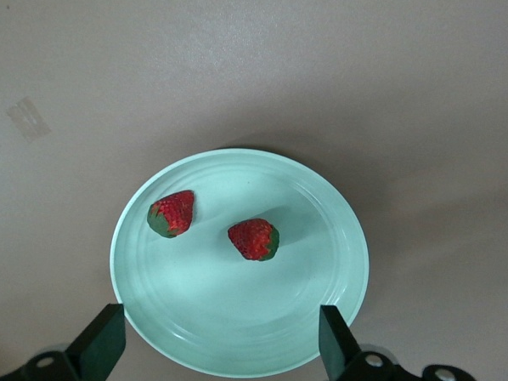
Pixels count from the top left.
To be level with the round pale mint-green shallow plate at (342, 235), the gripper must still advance 3.5 in.
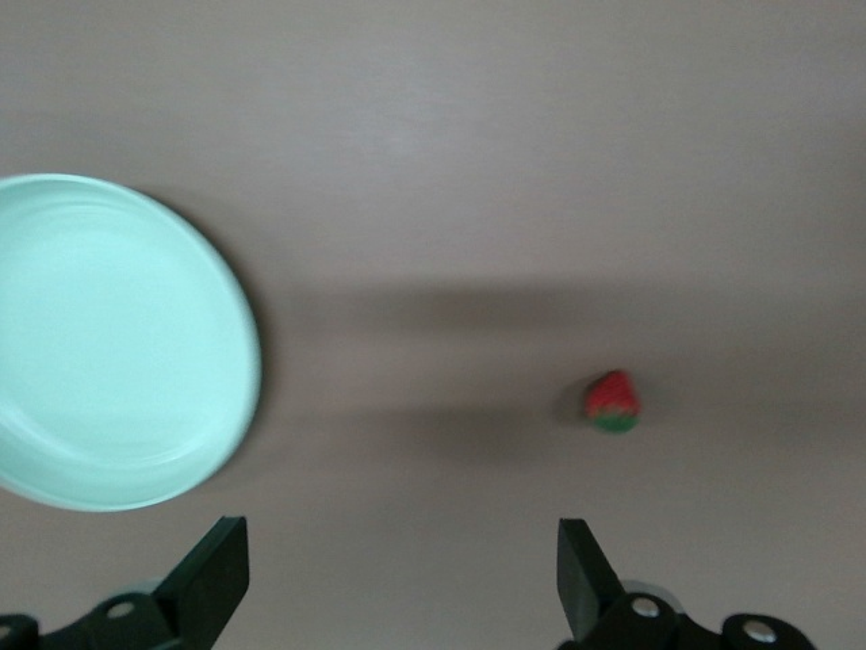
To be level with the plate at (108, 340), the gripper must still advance 6.2 in.
